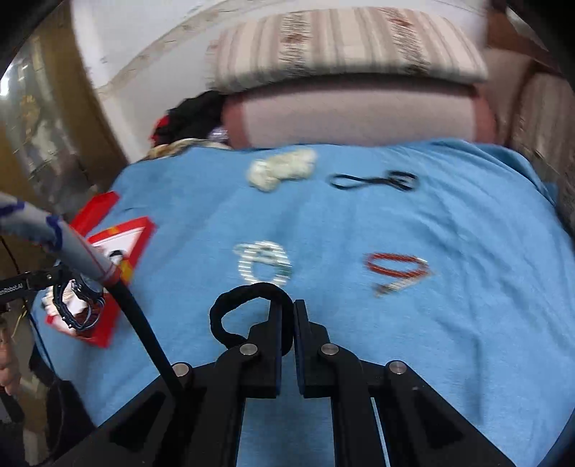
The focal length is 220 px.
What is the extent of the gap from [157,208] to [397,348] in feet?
1.738

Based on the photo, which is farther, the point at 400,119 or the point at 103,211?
the point at 103,211

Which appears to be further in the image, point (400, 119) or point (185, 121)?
point (185, 121)

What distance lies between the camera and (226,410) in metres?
0.045

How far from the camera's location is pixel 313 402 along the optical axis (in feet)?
0.513

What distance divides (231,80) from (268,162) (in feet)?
0.963

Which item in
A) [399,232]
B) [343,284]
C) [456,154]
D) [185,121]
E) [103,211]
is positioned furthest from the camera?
[185,121]

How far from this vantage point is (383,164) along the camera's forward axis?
373 mm

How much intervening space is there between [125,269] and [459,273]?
0.479 metres

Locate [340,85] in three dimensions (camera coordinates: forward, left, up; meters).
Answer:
(0.413, -0.137, 0.391)

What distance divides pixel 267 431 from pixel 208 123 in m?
0.814

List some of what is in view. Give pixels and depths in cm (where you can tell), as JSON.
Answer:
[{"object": "pink bolster", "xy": [359, 115], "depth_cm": 44.2}, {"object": "blue cloth", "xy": [449, 341], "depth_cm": 15.4}, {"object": "pearl bracelet", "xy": [264, 264]}, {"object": "black cord", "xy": [374, 181]}, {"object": "black hair tie", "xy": [230, 305]}, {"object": "red beaded bracelet", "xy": [395, 269]}]

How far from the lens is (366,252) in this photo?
0.253 meters

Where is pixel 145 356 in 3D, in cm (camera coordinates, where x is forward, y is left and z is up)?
(21.2, 17.2, -13.6)

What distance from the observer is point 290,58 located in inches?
14.46

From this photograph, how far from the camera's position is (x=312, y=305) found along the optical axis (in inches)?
8.82

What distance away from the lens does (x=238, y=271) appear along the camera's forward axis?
10.84 inches

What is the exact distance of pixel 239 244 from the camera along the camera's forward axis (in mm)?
308
